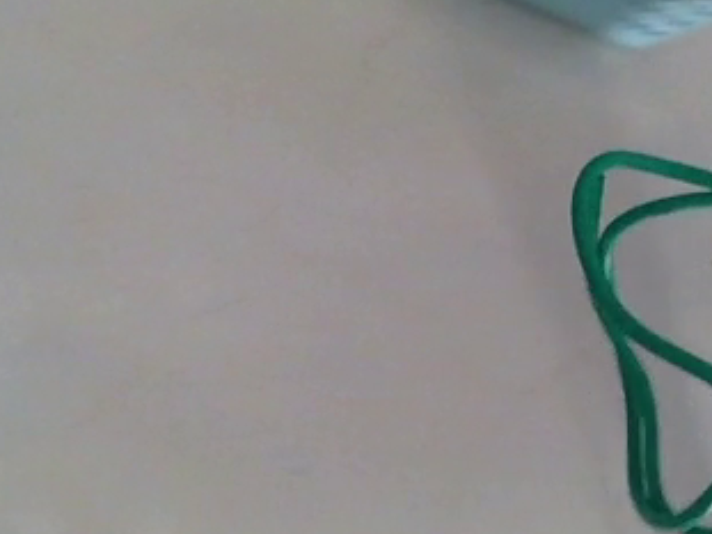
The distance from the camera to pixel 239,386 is 11.8 in.
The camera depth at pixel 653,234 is 20.0 in.
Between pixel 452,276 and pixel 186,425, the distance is 5.8 in.
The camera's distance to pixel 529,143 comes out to 17.6 in.
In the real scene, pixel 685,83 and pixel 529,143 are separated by 7.6 in, point to point.
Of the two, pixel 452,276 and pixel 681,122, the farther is pixel 681,122.
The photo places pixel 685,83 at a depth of 22.9 in.
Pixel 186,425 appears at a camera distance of 11.1 in.
